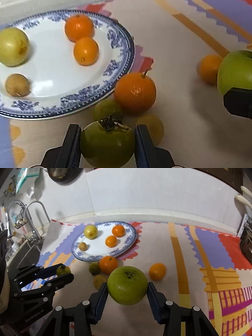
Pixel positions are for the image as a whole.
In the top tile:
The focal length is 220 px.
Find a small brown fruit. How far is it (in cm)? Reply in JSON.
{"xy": [17, 85], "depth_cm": 22.0}
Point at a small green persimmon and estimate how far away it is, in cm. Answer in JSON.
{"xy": [107, 146], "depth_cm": 10.0}
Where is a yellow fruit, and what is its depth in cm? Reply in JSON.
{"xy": [11, 46], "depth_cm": 24.5}
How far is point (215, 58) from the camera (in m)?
0.23
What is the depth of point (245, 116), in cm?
12.2
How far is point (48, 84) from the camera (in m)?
0.25
